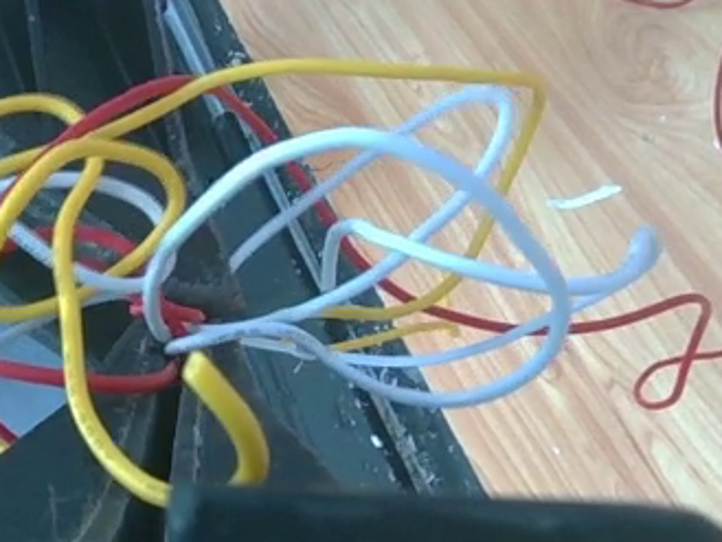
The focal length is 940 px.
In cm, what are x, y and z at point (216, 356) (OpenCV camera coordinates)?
(-1.9, 1.1, 12.4)

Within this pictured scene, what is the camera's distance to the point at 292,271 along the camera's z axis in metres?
0.53

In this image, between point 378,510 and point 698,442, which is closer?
point 378,510

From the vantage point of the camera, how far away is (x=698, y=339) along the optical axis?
353mm

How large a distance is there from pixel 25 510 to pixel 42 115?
80 mm

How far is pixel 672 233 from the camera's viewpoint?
36.7cm

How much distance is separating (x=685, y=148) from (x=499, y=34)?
113 mm

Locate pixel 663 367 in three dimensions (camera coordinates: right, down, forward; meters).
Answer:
(0.106, 0.034, 0.361)

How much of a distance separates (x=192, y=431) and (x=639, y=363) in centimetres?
29.6

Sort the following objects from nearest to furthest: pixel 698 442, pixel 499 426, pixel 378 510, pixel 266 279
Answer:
pixel 378 510 → pixel 698 442 → pixel 499 426 → pixel 266 279

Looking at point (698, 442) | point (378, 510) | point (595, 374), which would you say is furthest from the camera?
point (595, 374)

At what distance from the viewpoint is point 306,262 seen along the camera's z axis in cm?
53.6

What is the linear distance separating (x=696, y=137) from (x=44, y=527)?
0.34 metres

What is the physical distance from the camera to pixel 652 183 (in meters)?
0.38

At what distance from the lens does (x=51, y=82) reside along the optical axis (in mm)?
149

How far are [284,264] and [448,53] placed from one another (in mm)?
149

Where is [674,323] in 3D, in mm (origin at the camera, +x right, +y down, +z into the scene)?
(110, 18, 361)

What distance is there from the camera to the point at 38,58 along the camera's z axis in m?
0.14

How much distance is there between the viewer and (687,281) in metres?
0.36

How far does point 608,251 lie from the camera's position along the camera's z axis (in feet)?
1.26

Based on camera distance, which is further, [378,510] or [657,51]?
[657,51]

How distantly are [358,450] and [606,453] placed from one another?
0.438 ft

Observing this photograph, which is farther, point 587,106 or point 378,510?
point 587,106
